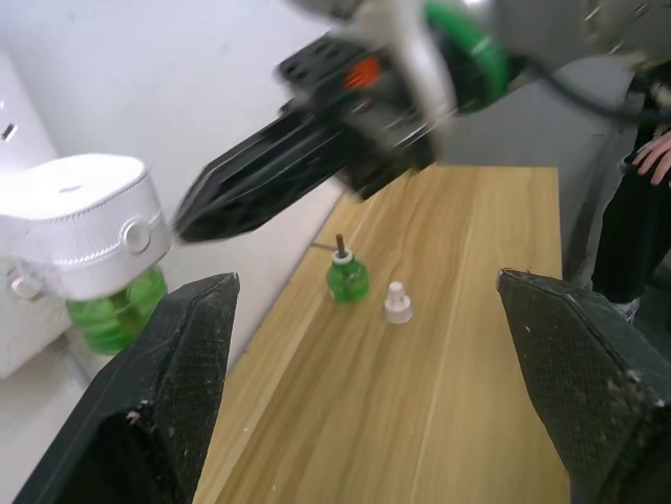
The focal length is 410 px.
Q: The surface at x=151, y=232 vs the bare-necked green bottle @ x=345, y=278, which is nearer the lens?
A: The surface at x=151, y=232.
Q: Along the viewing direction, how far away is the surface at x=93, y=293, in inches?
A: 7 in.
Q: Checking: how far is the surface at x=43, y=149 from the bare-necked green bottle @ x=345, y=278, in inches?
A: 12 in.
Q: Could you tell me how far apart the surface at x=151, y=232 and the surface at x=333, y=137 really are, in inches?
A: 4 in.
Q: Quick one: depth of the surface at x=43, y=149, in inches?
A: 8 in.
Q: By how much does the camera's distance to the surface at x=347, y=281 exceed its distance to the surface at x=131, y=171, in inches?
A: 11 in.
